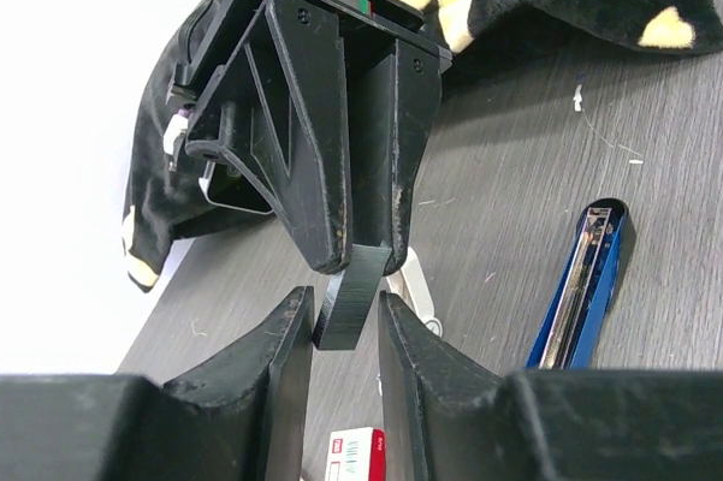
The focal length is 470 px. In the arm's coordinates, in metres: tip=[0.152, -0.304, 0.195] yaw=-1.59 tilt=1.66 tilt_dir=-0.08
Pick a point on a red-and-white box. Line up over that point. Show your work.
Red-and-white box: at (355, 475)
Going straight down, the gripper lands at: (555, 466)
Offset right in the image ≈ -0.119 m
Offset up in the image ≈ 0.016 m
Image right, in the arm's axes = (cos(yaw), sin(yaw)) = (cos(-1.59), sin(-1.59)) = (-0.019, -1.000)
Image up, in the arm's axes = (-sin(yaw), cos(yaw)) = (1.000, -0.019)
Move = offset right · image right + offset up · image up = -0.119 · (-0.019, -1.000) + 0.016 · (1.000, -0.019) = (0.018, 0.119) m
New position = tip + move = (0.152, -0.304) + (0.018, 0.119) = (0.170, -0.185) m
Distance to move = √(0.018² + 0.119²) = 0.120 m
Lined up to begin with (within 0.02 m)? 0.120 ≥ 0.02, so no
